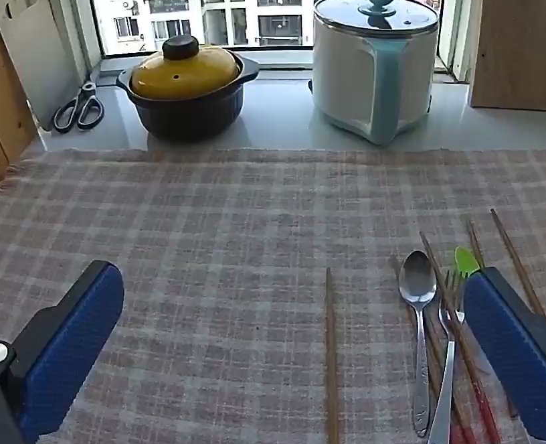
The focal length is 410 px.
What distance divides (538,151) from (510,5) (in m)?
0.22

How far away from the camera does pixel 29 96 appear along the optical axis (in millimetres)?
531

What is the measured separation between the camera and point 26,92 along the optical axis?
0.52 metres

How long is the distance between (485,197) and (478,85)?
225 mm

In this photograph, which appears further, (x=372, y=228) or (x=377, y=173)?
(x=377, y=173)

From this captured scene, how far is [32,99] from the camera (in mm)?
538

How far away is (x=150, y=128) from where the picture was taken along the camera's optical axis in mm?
531

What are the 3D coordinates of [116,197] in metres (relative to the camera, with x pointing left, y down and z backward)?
(0.186, -0.025, -0.466)

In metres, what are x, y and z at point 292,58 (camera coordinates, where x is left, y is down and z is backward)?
(-0.032, -0.277, -0.662)

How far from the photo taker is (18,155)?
536mm

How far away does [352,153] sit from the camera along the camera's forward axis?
1.648 feet

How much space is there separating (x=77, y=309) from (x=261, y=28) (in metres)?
0.68

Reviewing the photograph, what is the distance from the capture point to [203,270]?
1.281 ft

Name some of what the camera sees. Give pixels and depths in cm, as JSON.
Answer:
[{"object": "metal spoon", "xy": [419, 297], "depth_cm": 34.0}, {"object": "fork", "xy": [445, 390], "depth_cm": 28.8}, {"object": "yellow-lidded dark pot", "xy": [187, 92], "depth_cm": 47.9}, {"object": "pink checked cloth", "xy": [220, 236], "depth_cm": 42.1}]

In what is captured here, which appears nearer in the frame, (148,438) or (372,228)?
(148,438)

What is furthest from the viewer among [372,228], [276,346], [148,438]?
[372,228]

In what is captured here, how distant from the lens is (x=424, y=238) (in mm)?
387

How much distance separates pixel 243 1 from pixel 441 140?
0.40 meters
